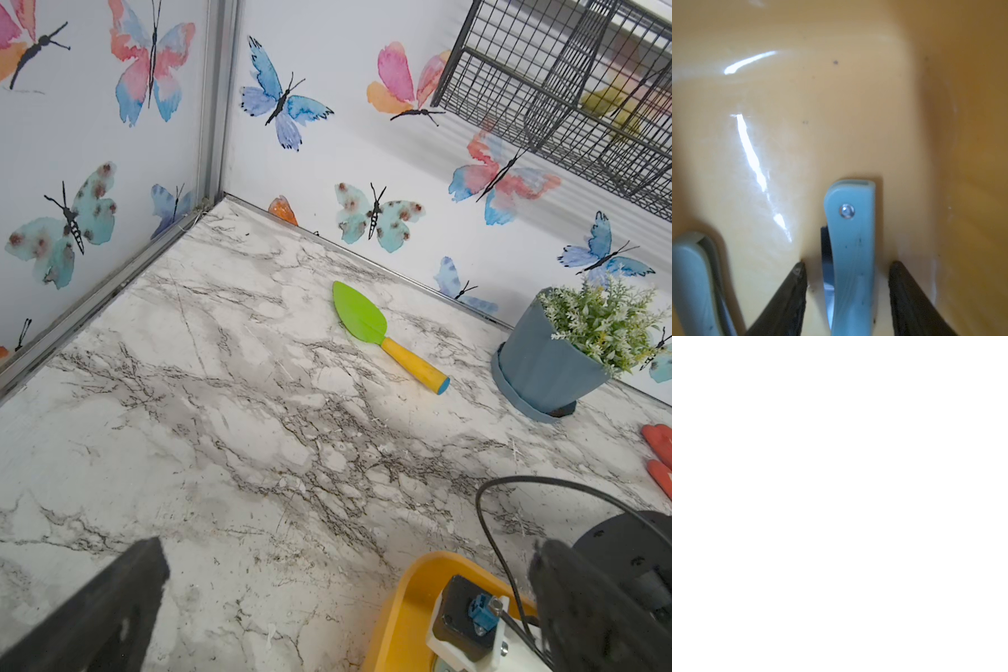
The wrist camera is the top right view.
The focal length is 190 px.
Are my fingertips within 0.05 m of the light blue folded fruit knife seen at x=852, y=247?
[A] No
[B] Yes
[B] Yes
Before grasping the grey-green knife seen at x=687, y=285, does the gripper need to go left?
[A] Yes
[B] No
[A] Yes
